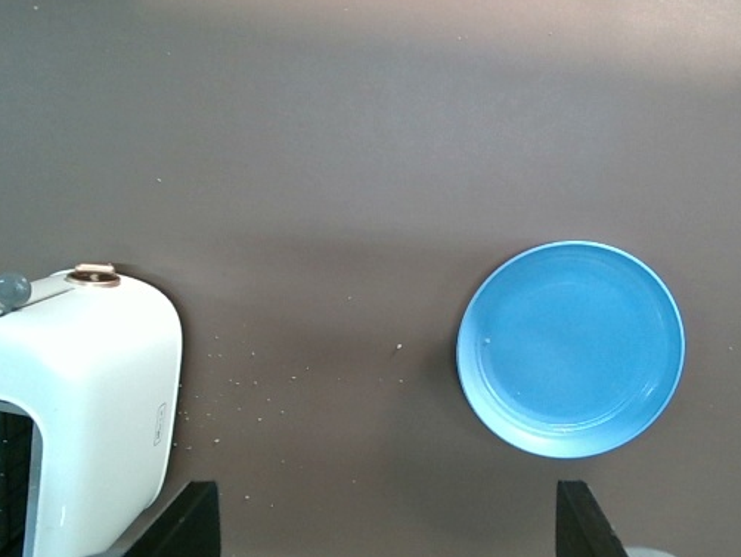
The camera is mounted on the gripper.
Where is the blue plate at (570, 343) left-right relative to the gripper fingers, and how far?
14.1 cm to the right
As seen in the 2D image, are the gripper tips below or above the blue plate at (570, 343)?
below
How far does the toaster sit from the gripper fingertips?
30.1 cm
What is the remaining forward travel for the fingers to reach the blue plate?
35.2 cm
